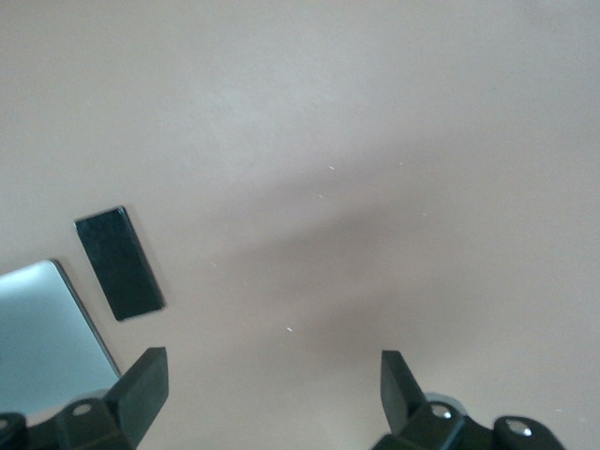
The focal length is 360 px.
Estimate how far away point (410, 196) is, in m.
0.506
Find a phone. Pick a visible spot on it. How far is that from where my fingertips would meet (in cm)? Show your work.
Where the fingertips would meet: at (278, 358), depth ≈ 16.4 cm
Phone: at (107, 233), depth ≈ 50.0 cm
Ahead = object depth - fingertip depth = 50.0 - 16.4 = 33.6 cm
Right of the fingertips ≈ -26.0 cm
Down from the fingertips ≈ -4.9 cm
Distance = sqrt(ahead^2 + right^2 + down^2) = sqrt(33.6^2 + (-26.0)^2 + (-4.9)^2) = 42.8 cm
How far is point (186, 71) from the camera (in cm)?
46.0
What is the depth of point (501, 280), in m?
0.540
